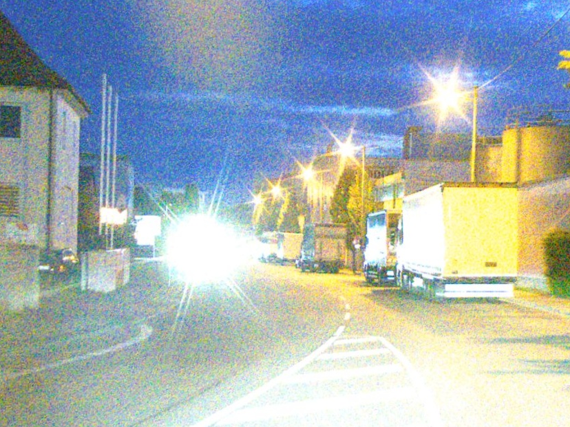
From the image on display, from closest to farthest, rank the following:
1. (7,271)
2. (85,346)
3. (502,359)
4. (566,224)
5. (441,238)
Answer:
(502,359), (85,346), (7,271), (441,238), (566,224)

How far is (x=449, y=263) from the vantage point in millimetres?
37198

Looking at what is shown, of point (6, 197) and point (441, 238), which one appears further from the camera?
point (6, 197)

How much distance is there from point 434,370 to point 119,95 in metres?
32.1

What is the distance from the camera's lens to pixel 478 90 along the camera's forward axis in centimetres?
5776

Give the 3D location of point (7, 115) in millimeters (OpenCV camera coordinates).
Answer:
(-10680, -3593, 45334)

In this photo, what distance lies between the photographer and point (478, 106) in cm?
5778

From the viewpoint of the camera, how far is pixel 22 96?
45046mm

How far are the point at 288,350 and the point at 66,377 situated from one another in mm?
4751

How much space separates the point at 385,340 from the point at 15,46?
95.9 ft

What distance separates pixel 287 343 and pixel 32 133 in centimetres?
2699

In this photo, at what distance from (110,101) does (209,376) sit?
96.5ft

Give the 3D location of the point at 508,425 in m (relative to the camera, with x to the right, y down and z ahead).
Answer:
(2.10, 1.92, 10.29)

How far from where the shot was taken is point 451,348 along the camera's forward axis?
19.1 meters

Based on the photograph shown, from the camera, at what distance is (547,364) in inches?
641

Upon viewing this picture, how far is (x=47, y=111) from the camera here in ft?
148

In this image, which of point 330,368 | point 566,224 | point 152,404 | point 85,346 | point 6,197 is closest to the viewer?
point 152,404

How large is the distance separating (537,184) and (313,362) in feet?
104

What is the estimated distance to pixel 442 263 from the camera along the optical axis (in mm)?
37331

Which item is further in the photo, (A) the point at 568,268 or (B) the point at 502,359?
(A) the point at 568,268

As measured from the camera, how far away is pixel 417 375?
14649 mm

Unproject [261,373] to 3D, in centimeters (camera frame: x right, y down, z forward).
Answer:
(-30, 206, 1508)
